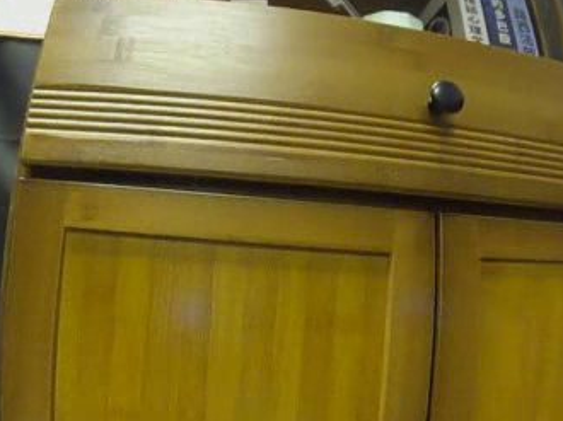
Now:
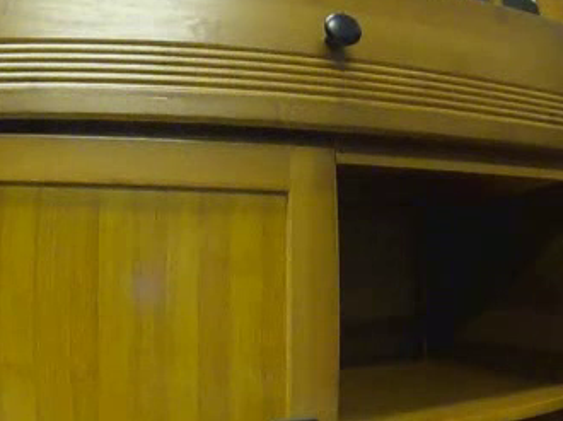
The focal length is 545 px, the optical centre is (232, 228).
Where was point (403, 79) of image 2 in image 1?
[497, 145]
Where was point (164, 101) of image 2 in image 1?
[277, 161]
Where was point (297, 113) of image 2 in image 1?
[401, 178]
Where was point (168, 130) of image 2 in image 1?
[280, 190]
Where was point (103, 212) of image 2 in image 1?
[217, 267]
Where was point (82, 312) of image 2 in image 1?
[192, 362]
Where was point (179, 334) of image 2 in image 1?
[283, 386]
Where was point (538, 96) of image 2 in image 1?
out of view
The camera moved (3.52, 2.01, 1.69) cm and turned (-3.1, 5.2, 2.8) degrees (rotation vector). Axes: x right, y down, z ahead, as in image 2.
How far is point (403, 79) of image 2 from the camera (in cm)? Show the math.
Same point in image 1: (497, 145)
Lens distortion: too large to triangulate
Estimated depth ≈ 34.7 cm
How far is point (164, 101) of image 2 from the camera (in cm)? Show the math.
Same point in image 1: (277, 161)
Lens distortion: too large to triangulate
Estimated depth ≈ 30.9 cm
